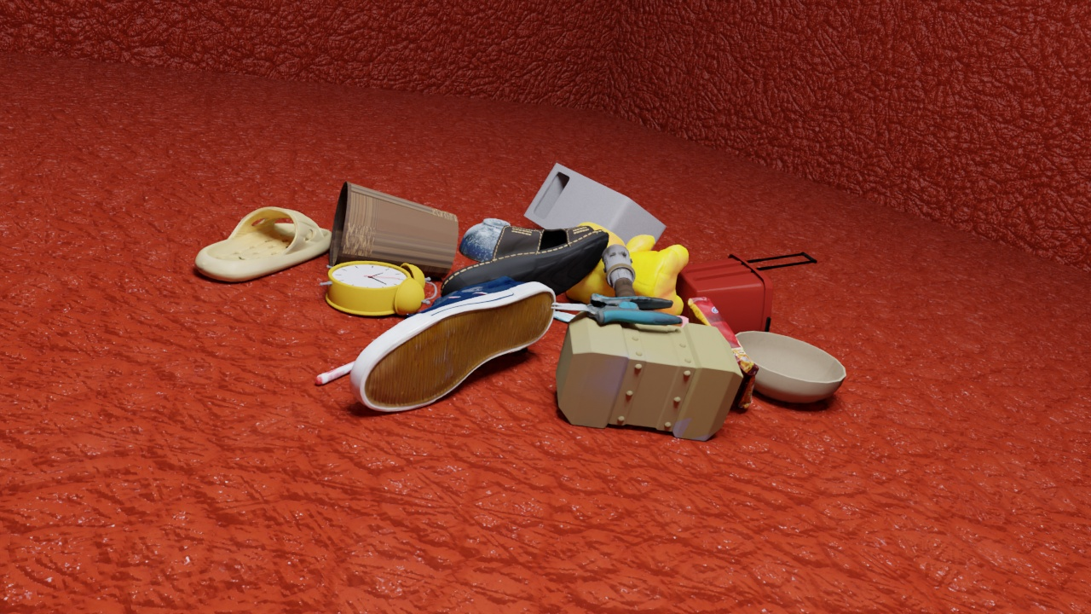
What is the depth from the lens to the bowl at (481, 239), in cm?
135.7
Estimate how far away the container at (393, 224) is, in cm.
117.0
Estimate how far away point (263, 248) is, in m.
1.09
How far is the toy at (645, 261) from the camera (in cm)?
116.6
